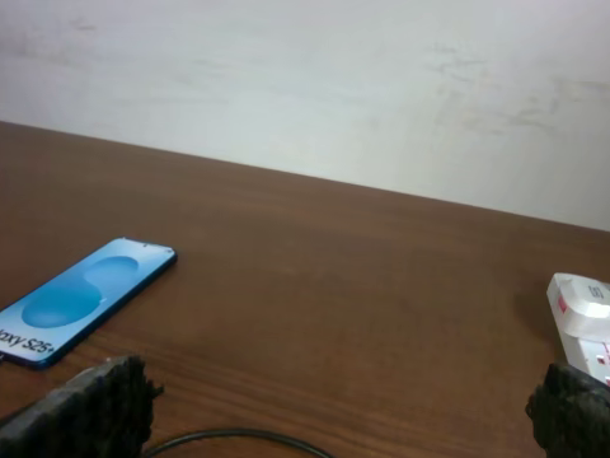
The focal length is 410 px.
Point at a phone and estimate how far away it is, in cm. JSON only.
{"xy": [33, 332], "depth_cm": 30.4}
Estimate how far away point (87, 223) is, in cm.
46.2
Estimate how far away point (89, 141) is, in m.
0.678
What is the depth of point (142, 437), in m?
0.093
